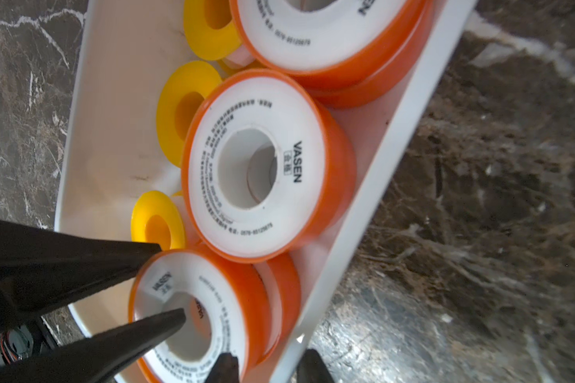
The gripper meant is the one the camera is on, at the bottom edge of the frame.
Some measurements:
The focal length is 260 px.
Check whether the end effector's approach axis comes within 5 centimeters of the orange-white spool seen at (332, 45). nope
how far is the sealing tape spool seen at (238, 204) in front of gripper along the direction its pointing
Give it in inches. Approximately 1.6 inches.
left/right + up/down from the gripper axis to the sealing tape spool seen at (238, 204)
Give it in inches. It's 0.5 inches left and 1.6 inches up.
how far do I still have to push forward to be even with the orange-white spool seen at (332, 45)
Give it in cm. 4.3 centimeters or so.
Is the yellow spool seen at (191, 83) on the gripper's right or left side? Left, I think.
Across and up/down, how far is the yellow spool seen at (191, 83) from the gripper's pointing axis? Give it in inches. The gripper should go 1.8 inches left and 3.2 inches up.
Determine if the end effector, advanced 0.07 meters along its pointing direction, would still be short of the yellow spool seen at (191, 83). yep
